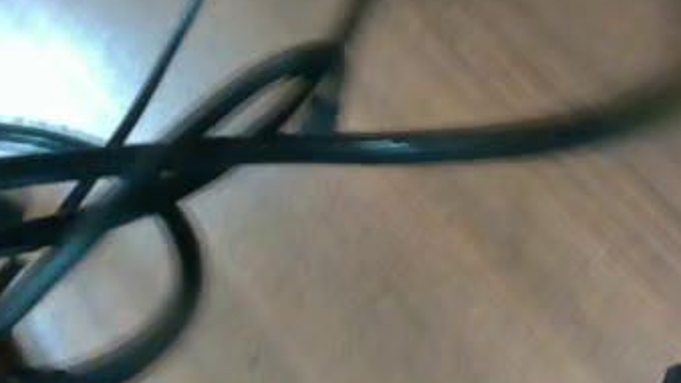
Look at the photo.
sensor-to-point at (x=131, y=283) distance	39.9 centimetres
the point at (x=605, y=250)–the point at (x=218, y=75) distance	24.0 centimetres
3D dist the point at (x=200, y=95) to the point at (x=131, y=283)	12.1 centimetres
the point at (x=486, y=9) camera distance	34.9 centimetres
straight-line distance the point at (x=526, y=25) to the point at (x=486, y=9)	2.4 centimetres
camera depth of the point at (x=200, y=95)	40.1 centimetres
